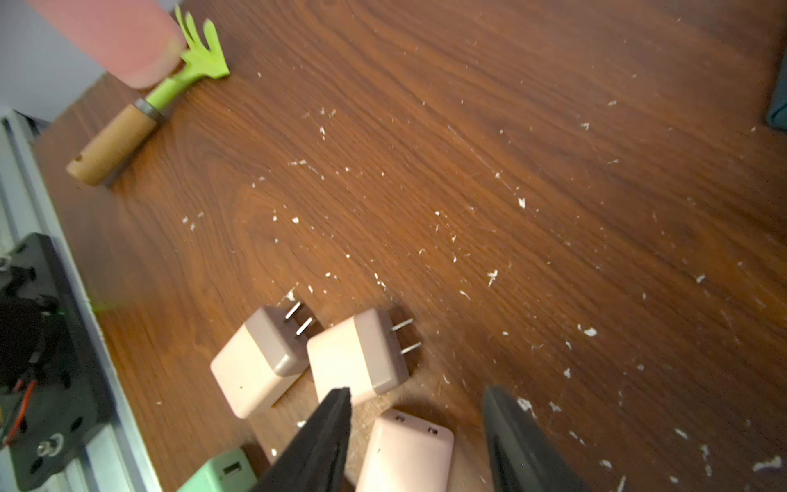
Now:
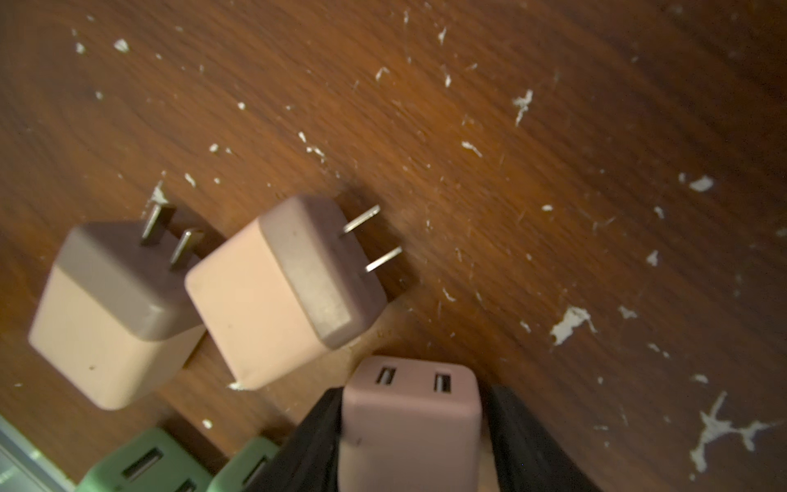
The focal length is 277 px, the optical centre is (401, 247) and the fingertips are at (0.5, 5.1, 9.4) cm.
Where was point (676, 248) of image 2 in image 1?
[580, 368]
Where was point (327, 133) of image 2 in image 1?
[389, 275]
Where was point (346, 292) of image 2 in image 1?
[391, 363]
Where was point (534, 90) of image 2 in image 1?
[498, 270]
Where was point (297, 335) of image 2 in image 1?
[361, 383]
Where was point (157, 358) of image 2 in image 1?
[275, 388]
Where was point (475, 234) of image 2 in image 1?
[464, 343]
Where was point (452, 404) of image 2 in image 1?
[438, 440]
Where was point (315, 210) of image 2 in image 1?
[381, 316]
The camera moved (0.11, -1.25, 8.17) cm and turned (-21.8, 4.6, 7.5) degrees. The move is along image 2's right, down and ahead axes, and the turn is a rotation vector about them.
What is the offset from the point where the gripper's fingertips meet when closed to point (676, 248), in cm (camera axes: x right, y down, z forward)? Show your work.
Same point in image 1: (580, 368)
Lens distortion: small
With the camera's turn undone = (580, 368) rotated by (21.8, -4.6, -7.5) degrees = (545, 234)
Disparity in x = 545 - 676 = -131 px
Pixels from centre = 545 - 401 = 144 px
Depth = (focal length * move right - pixels from centre * move ahead) / disparity = (277 * 0.11 - 144 * 8.17) / (-131) = (30.47 - 1176.48) / (-131) = -1146.01 / (-131) = 8.7 cm
Right of the camera = (x - centre x) * depth / focal length = (676 - 401) * 8.7 / 277 = 8.6 cm
Down from the camera = (y - centre y) * depth / focal length = (248 - 247) * 8.7 / 277 = 0.0 cm
Offset = (right, down, depth) - fingertips = (8.6, 0.0, 8.7) - (0.5, 5.1, 9.4) = (8.1, -5.1, -0.7) cm
Between the fingers? no
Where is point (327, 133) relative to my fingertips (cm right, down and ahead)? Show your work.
Same point in image 1: (389, 275)
Lens distortion: small, but non-square pixels can throw off triangulation
Depth by eye ~ 9.9 cm
Right of the camera ~ -2.7 cm
Down from the camera ~ -3.8 cm
Offset = (right, down, depth) - fingertips = (-2.7, -3.8, 9.9) - (0.5, 5.1, 9.4) = (-3.2, -8.9, 0.5) cm
Between the fingers? no
